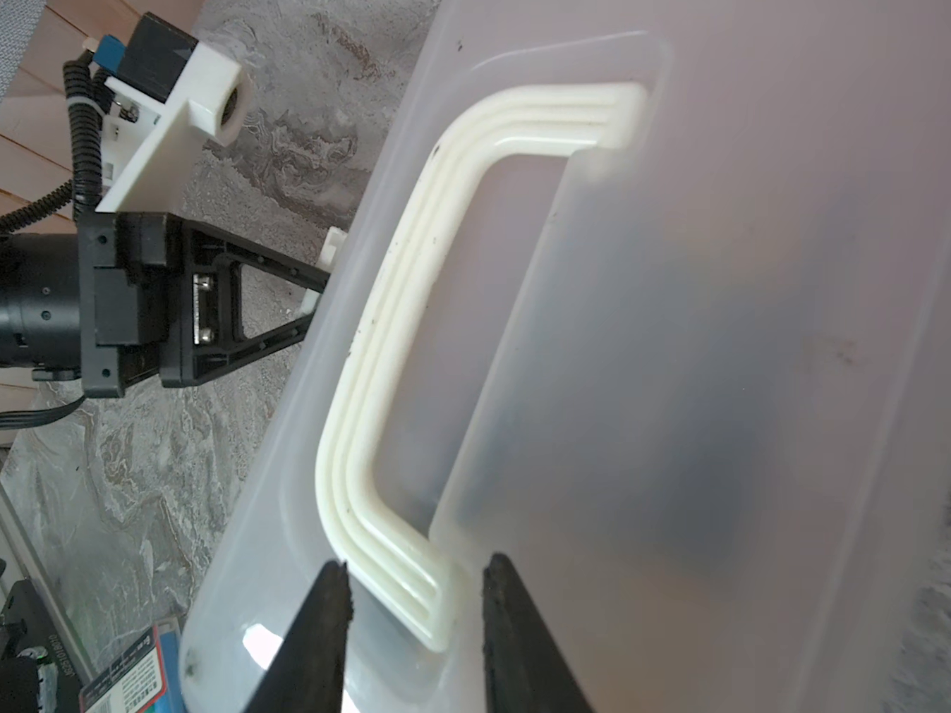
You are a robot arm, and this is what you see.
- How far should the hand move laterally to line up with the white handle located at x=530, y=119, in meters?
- right 0.034 m
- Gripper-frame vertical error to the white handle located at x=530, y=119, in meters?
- up 0.075 m
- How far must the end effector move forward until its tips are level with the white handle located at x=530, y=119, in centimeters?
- 6.9 cm
